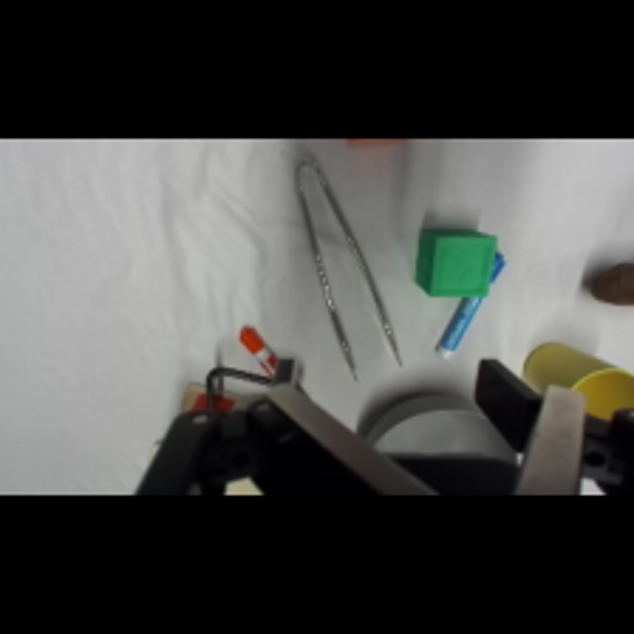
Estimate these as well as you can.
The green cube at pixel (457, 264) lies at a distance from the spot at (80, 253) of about 14.8 inches.
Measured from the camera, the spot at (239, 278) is 14.4 inches away.
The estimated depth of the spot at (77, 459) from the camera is 17.5 inches.
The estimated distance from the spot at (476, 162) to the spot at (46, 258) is 17.5 inches.
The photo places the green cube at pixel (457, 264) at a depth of 12.3 inches.
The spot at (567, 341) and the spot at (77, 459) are 24.5 inches apart.
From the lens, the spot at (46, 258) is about 14.0 inches away.
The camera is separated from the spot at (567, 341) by 15.5 inches.
